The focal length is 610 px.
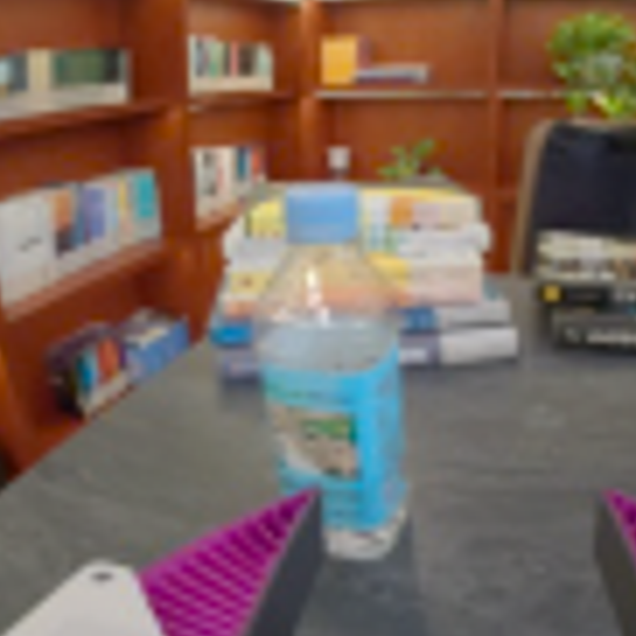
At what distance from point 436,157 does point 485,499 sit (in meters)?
2.365

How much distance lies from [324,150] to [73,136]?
4.068 ft

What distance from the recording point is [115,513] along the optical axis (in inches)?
13.84

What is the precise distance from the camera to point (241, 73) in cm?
230.1

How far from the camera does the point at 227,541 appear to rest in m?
0.126

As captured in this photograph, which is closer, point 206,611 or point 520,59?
point 206,611

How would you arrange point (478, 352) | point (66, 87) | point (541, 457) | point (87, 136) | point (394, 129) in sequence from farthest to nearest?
point (394, 129) → point (87, 136) → point (66, 87) → point (478, 352) → point (541, 457)

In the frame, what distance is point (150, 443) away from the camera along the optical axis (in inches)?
16.79

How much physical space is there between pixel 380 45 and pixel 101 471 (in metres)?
2.442

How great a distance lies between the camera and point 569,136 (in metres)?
0.991

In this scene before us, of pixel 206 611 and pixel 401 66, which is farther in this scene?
pixel 401 66

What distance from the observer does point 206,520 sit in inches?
13.56

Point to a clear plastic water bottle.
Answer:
(331, 373)

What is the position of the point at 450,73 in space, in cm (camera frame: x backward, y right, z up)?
(-235.6, 52.5, 101.7)

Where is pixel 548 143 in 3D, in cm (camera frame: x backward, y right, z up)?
(-100.8, 40.7, 31.4)

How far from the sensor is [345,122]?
2642 mm

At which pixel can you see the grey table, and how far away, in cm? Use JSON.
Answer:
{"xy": [513, 527], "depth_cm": 31.0}

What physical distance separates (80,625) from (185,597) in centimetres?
2.5

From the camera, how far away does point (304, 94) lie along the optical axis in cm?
252.4
